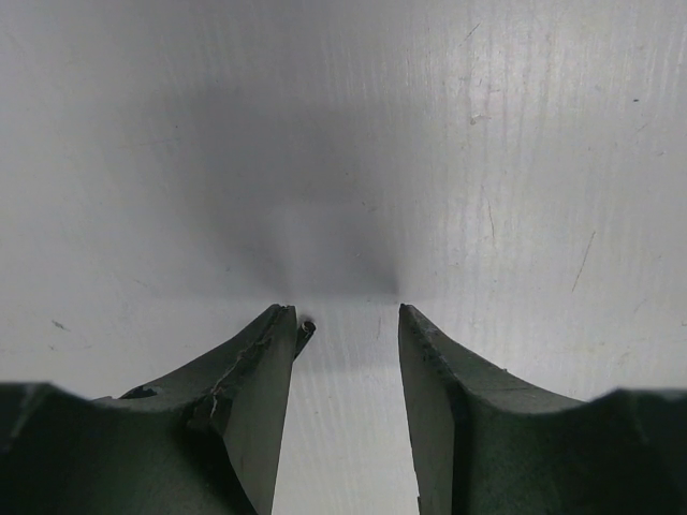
Operator: Let me know the depth of point column 26, row 184. I need it in inches.
Robot: Around 5.5 in.
Operator: Let me know the depth of point column 265, row 161. I need it in inches.
Robot: Around 5.3 in.
Operator: Let me know the depth of point column 446, row 195. I need it in inches.
Robot: Around 5.4 in.
Operator: Let me know the depth of point column 250, row 180. I need it in inches.
Robot: Around 5.4 in.
Operator: Let me know the depth of point column 306, row 370. I need it in inches.
Robot: Around 6.9 in.
Operator: Let me know the depth of point column 461, row 260. I need it in inches.
Robot: Around 5.8 in.
